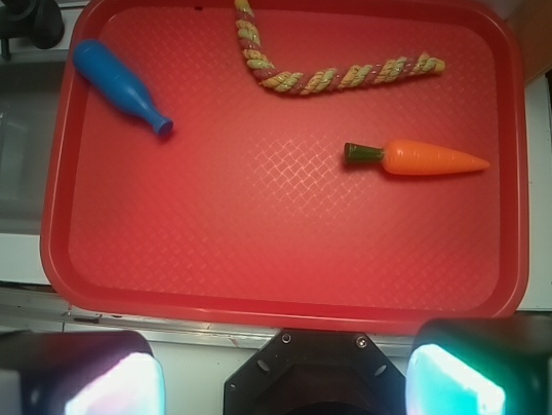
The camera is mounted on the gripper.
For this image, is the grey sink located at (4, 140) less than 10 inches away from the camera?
No.
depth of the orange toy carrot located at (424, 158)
11.3 inches.
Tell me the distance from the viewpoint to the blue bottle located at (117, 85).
11.4 inches.
